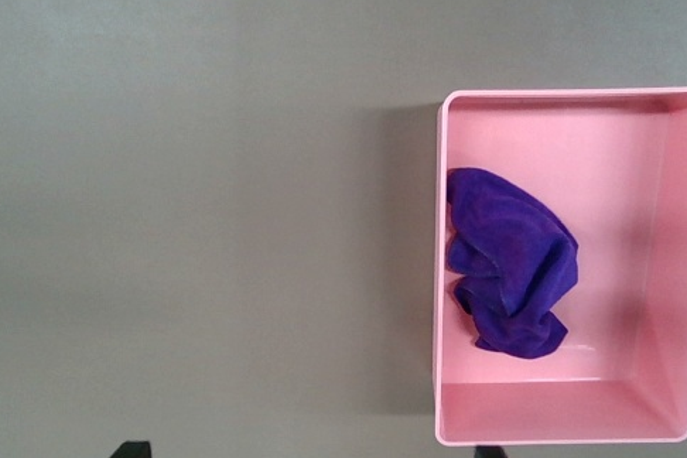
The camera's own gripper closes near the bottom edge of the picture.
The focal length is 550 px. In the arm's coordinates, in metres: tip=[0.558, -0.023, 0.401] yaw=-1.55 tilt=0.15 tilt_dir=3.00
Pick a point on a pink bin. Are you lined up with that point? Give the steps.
Pink bin: at (564, 426)
Going straight down, the gripper lands at: (350, 214)
Gap right in the picture ≈ 0.210 m
Gap up in the picture ≈ -0.199 m
Picture right, in the arm's axes = (cos(yaw), sin(yaw)) = (cos(-1.55), sin(-1.55)) = (0.021, -1.000)
Picture up, in the arm's axes = (-sin(yaw), cos(yaw)) = (1.000, 0.021)
Move = gap right × picture right + gap up × picture up = 0.210 × (0.021, -1.000) + (-0.199) × (1.000, 0.021) = (-0.195, -0.214) m
New position = tip + move = (0.558, -0.023) + (-0.195, -0.214) = (0.363, -0.237) m
Length of the move = √((-0.195)² + (-0.214)²) = 0.290 m
Lined up (within 0.02 m)? 0.290 ≥ 0.02, so no
